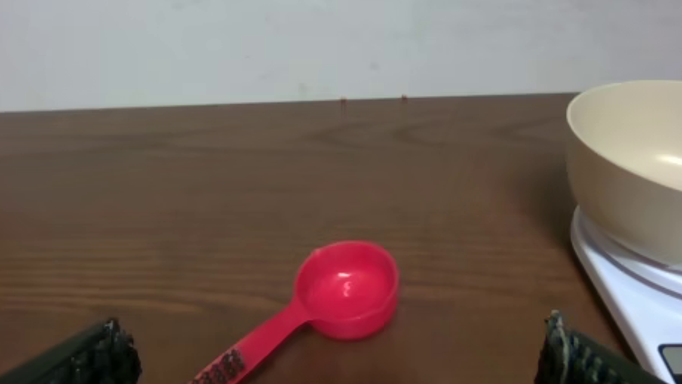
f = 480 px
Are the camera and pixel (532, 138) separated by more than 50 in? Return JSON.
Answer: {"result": false}
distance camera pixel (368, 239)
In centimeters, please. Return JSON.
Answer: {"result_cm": 37.4}
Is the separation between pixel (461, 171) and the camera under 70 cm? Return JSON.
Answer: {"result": true}
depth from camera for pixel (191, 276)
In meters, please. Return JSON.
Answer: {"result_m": 0.346}
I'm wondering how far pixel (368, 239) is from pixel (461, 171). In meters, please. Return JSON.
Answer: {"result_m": 0.133}
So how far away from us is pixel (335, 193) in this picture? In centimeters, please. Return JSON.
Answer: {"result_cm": 42.8}
